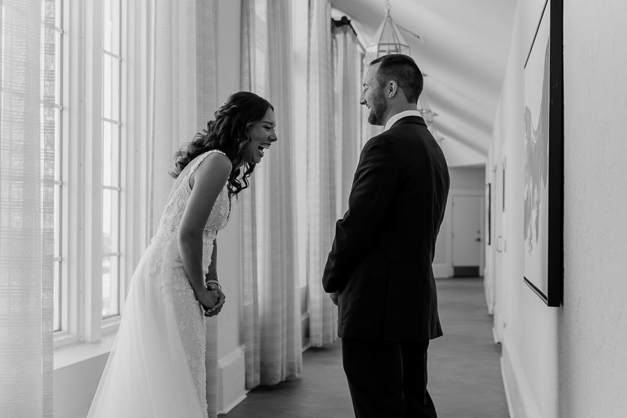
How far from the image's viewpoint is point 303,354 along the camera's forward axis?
6176 mm

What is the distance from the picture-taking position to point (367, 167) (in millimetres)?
2212

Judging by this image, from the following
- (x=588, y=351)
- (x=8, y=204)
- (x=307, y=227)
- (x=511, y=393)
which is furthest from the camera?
(x=307, y=227)

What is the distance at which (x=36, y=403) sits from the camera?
6.74 ft

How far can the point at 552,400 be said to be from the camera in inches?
92.4

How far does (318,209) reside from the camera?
22.2 ft

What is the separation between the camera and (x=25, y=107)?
2045 millimetres

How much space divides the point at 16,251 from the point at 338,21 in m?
6.33

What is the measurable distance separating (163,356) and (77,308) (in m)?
0.93

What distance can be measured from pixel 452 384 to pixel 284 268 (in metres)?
1.62

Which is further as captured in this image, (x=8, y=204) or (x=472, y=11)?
(x=472, y=11)

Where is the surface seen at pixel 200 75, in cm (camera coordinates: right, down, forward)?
(-62, -73, 346)

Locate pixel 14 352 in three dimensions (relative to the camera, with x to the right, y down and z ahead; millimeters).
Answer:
(-954, 456, 2019)

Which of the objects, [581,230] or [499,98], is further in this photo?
[499,98]

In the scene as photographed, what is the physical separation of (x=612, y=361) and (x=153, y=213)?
2.40 metres

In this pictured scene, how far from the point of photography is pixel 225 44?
424 cm

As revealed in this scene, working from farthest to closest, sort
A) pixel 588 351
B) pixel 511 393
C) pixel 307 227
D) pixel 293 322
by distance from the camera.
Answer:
1. pixel 307 227
2. pixel 293 322
3. pixel 511 393
4. pixel 588 351

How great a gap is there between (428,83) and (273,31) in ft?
15.0

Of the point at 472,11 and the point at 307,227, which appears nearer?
the point at 472,11

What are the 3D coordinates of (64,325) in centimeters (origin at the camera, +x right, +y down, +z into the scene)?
(-122, 57, 311)

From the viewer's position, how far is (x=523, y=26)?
12.2 ft

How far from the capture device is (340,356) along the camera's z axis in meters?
6.04

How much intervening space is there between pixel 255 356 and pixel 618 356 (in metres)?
3.59
